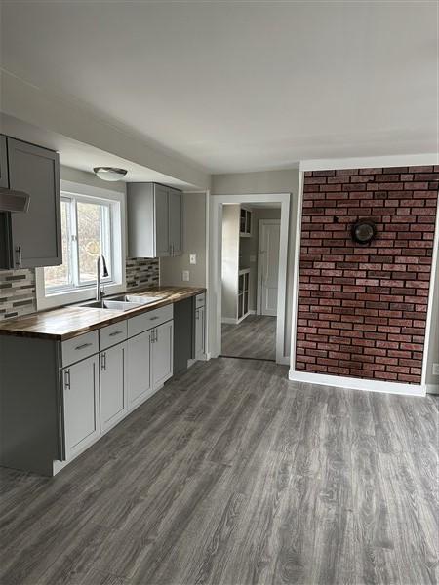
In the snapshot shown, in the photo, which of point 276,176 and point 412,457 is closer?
point 412,457

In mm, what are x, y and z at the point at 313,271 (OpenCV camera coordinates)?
(991, -221, 4121)

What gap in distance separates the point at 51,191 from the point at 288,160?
2.36 meters

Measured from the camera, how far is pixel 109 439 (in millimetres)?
2988

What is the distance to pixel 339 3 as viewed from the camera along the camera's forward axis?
1.35 m

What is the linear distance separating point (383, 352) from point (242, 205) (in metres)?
3.71

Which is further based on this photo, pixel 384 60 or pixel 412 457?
pixel 412 457

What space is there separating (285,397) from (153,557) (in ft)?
7.22

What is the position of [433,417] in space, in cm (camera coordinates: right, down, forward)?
(190, 111, 347)

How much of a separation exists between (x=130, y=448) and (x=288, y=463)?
3.74 ft

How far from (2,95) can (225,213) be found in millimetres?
4923

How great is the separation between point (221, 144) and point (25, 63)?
173 cm

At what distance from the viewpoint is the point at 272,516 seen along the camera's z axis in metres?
2.19

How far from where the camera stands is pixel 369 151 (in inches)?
139

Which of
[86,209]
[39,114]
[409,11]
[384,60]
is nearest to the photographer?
[409,11]

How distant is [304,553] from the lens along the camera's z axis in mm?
1929

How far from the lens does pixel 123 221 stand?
415 cm

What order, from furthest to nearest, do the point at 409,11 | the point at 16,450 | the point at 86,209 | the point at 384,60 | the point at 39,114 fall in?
the point at 86,209 → the point at 16,450 → the point at 39,114 → the point at 384,60 → the point at 409,11

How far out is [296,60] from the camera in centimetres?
176

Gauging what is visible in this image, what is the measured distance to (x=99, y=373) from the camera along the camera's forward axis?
9.28 feet

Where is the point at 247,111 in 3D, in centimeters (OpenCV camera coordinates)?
(17, -113, 244)

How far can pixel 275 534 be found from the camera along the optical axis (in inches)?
80.5

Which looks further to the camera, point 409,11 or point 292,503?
point 292,503
